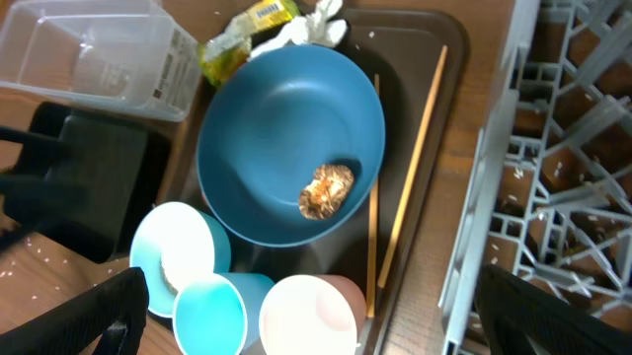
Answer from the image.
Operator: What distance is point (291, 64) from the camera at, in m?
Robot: 0.338 m.
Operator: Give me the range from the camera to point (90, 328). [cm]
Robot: Roughly 7.0 cm.
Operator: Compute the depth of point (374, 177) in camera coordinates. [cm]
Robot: Estimated at 27.4 cm.
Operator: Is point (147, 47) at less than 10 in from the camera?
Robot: No.
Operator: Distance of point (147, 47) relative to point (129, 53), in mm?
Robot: About 190 mm.
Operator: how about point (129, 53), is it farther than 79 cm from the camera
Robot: No.
